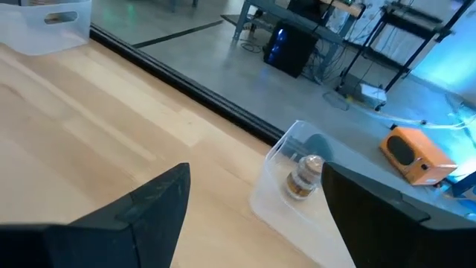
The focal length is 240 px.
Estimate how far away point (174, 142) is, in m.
0.36
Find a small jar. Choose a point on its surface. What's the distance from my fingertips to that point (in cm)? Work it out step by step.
Where the fingertips would meet: pixel (260, 174), depth ≈ 10.9 cm
Small jar: pixel (303, 181), depth ≈ 32.7 cm
Forward = object depth − fingertip depth = 32.7 − 10.9 = 21.8 cm
Right of the fingertips ≈ 7.9 cm
Down from the fingertips ≈ 4.6 cm
Distance = √(forward² + right² + down²) = √(21.8² + 7.9² + 4.6²) = 23.6 cm
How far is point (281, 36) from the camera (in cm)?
273.9
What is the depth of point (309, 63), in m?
3.14
